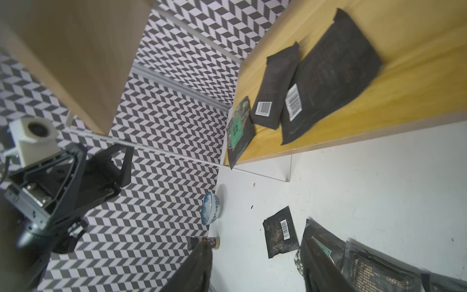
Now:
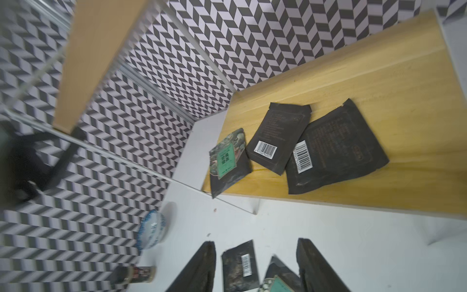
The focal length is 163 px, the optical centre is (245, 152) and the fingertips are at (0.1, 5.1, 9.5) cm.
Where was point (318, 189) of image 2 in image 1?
[308, 132]
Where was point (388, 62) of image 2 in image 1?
out of view
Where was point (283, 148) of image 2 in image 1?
[277, 101]
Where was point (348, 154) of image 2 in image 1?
[336, 79]
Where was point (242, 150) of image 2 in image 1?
[246, 116]
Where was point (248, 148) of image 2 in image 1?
[251, 113]
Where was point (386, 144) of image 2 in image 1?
[383, 46]
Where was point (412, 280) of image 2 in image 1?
out of view
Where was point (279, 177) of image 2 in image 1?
[276, 132]
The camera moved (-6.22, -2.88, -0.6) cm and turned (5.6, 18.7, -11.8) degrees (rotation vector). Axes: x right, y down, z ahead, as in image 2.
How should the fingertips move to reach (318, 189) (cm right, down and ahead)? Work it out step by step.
Match in image 1: (308, 132)
Lens distortion: small
With the camera's turn undone = (308, 132) rotated by (-5.6, -18.7, 11.8) degrees = (253, 156)
Shift in x = 253 - 318 = -65 px
Pixels from centre = 253 - 245 = 8 px
Depth = (focal length · move right - pixels from centre · move ahead) / shift = (163 · (-6.22) - 8 · (-0.6)) / (-65) = (-1013.86 - (-4.8)) / (-65) = -1009.06 / (-65) = 15.5 cm
Right of the camera ≈ 6.9 cm
Down from the camera ≈ 3.3 cm
From the fingertips = (right, down, depth) - fingertips = (6.9, 3.3, 15.5) - (0.1, 5.1, 9.5) = (6.8, -1.8, 6.0) cm
Between the fingers? no
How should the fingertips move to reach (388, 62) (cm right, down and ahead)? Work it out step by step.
Match in image 1: out of view, so can't triangulate
Depth by eye ≈ 17.4 cm
Right of the camera ≈ 15.2 cm
Down from the camera ≈ -9.1 cm
From the fingertips = (right, down, depth) - fingertips = (15.2, -9.1, 17.4) - (0.1, 5.1, 9.5) = (15.1, -14.2, 7.9) cm
Between the fingers? no
